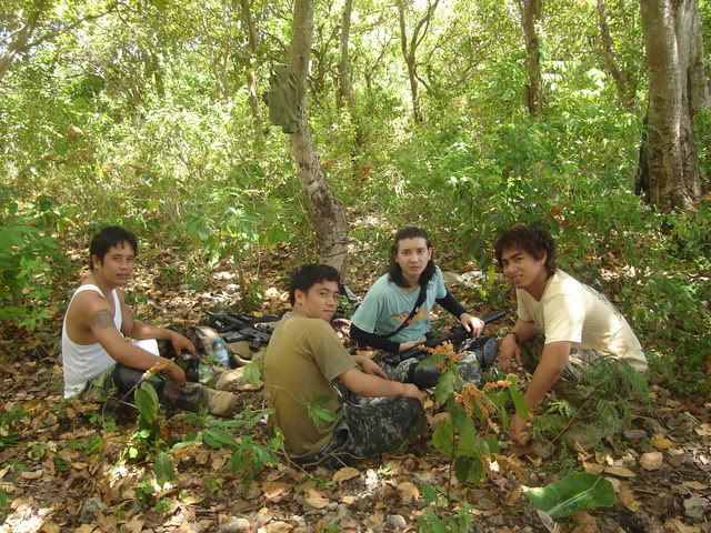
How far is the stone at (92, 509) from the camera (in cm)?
285.3
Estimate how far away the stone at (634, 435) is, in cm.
329.1
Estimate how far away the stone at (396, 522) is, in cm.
265.3
